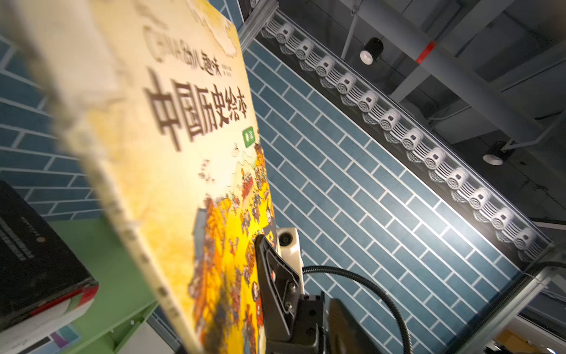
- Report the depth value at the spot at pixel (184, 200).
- roughly 2.8 inches
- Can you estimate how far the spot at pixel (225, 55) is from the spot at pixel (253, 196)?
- roughly 4.1 inches
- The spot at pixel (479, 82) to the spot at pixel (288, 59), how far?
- roughly 78.2 inches
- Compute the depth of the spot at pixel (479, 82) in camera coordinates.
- roughly 64.2 inches
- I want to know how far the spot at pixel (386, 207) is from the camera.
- roughly 22.8 inches
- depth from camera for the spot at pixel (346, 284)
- roughly 23.6 inches
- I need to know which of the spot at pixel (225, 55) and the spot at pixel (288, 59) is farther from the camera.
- the spot at pixel (288, 59)
